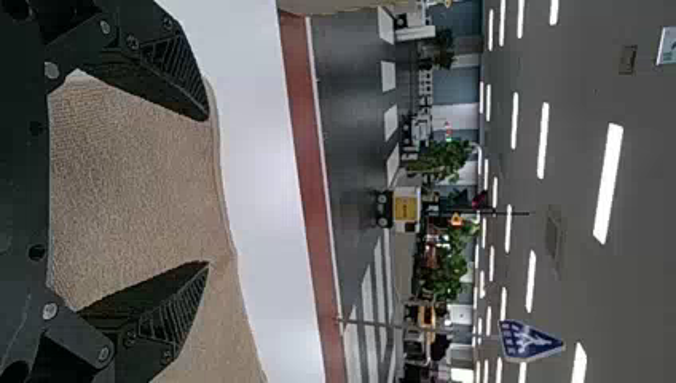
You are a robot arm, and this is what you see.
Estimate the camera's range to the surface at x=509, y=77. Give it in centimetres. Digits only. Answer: 856.0
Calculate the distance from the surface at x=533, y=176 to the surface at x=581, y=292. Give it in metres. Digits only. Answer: 2.698
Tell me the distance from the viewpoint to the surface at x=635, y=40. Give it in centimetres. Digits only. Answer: 304.5
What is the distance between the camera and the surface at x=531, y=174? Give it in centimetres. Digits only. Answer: 643.4
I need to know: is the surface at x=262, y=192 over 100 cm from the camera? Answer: no
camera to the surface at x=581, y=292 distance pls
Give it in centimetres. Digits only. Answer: 421.0
